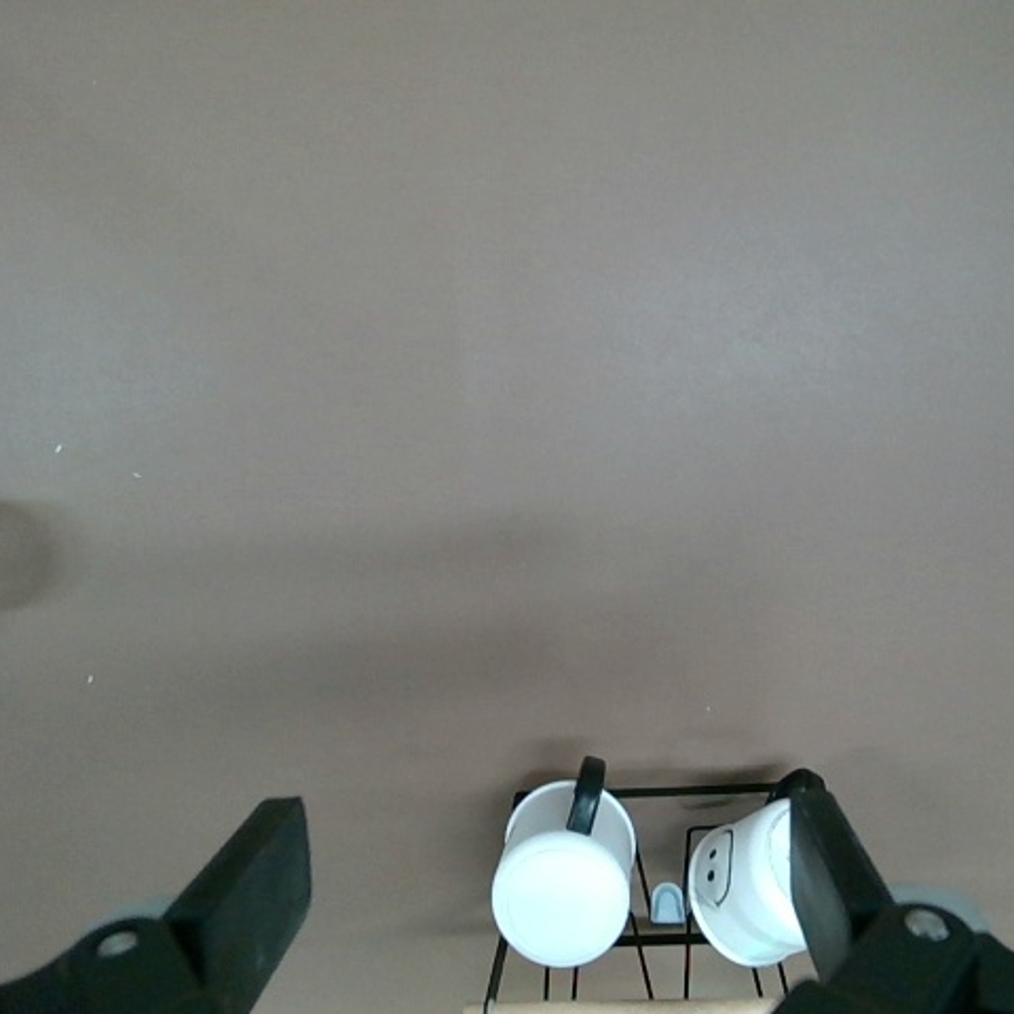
Prompt: is the cup narrow enough for a gripper opening of 2 in? Return a boolean.
Response: False

Prompt: Should the mug rack near (772, 983) be slid right or left to be centred horizontally, assuming the camera doesn't move?
Response: Left.

Prompt: On the image's horizontal axis, does the cup fall left or right of the mug rack near (772, 983)?
Response: Left.

